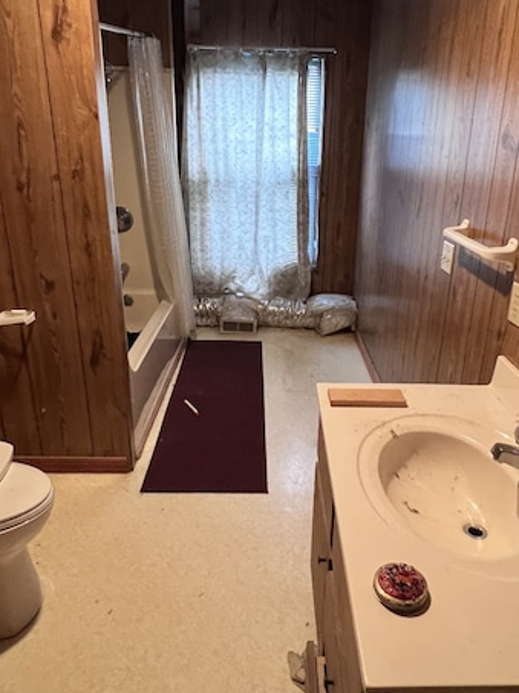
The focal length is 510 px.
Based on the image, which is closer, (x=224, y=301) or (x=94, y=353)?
(x=94, y=353)

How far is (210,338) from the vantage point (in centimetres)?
384

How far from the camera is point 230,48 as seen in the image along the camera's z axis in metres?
3.50

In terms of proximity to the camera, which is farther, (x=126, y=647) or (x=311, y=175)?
(x=311, y=175)

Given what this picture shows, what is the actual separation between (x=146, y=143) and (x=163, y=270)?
2.60 feet

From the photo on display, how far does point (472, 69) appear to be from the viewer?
1654 mm

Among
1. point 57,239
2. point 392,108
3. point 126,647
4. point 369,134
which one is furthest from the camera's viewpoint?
point 369,134

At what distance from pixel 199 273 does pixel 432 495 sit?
10.4 feet

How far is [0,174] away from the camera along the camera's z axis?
1914mm

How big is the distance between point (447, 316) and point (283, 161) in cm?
231

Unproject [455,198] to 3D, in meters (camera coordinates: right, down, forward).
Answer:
(0.71, -0.54, 1.80)

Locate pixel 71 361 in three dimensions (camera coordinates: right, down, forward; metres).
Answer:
(-0.78, 0.05, 2.18)

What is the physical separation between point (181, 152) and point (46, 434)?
2.38 metres

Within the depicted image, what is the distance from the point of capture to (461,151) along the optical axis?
174cm

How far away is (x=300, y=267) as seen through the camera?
398 cm

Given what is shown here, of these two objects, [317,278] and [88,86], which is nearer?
[88,86]

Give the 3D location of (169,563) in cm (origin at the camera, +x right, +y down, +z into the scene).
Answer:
(-31, 76, 185)

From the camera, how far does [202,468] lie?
2.36m

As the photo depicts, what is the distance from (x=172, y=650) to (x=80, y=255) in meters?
1.41

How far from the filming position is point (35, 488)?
1.60m

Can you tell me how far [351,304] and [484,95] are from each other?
2.39m

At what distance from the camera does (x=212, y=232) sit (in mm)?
3959

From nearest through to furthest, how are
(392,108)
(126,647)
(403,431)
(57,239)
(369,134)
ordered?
(403,431)
(126,647)
(57,239)
(392,108)
(369,134)
